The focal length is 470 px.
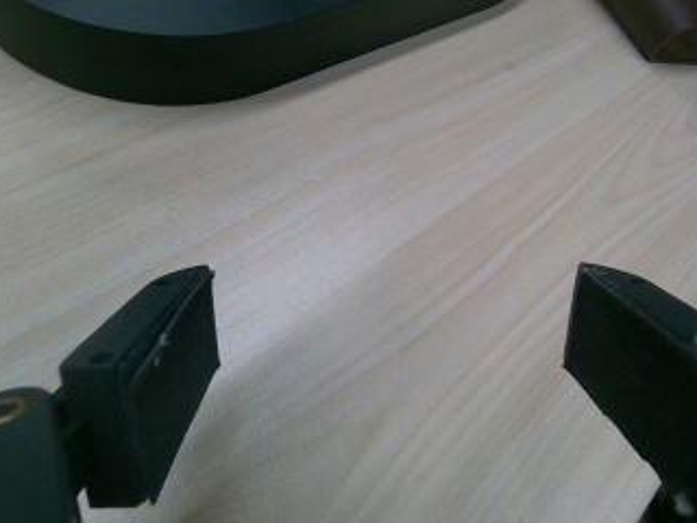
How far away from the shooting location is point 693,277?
0.19 metres

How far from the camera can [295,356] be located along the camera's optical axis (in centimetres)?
13.8

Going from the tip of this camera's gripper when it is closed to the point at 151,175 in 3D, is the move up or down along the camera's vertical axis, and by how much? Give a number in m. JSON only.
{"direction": "up", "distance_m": 0.036}

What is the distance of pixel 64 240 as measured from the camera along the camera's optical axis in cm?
13.8

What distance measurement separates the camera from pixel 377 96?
197 millimetres

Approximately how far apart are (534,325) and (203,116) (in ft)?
0.45

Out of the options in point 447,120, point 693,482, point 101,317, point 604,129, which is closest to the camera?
point 693,482

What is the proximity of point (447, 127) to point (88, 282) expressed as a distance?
146mm

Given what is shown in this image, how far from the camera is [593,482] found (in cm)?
14.0

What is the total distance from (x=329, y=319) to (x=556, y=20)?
222 mm

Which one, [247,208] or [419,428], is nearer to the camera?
[419,428]

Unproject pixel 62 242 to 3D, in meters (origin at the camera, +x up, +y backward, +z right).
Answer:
(0.005, -0.138, -0.084)

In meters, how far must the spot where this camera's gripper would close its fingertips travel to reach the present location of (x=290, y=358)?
0.04

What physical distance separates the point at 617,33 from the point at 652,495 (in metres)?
0.24

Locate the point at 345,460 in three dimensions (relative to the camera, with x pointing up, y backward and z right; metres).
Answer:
(-0.054, -0.127, -0.001)

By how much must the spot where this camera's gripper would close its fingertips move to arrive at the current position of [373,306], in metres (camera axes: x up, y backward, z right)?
(-0.007, -0.038, -0.001)

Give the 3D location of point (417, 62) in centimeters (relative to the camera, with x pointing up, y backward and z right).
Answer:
(9.0, -21.3, 3.1)

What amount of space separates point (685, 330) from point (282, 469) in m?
0.10

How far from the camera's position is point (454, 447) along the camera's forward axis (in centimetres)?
13.6

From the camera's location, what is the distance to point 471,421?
14.0 cm

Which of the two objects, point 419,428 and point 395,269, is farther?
point 395,269

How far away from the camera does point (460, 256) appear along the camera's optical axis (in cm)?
16.8

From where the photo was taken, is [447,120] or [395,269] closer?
[395,269]

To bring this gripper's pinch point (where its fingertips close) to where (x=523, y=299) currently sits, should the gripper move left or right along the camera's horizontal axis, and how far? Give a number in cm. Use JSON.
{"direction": "right", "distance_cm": 5.2}

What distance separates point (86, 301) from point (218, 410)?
0.159 feet

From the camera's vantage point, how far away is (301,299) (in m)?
0.15

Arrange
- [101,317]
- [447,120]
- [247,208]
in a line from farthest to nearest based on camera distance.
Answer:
1. [447,120]
2. [247,208]
3. [101,317]
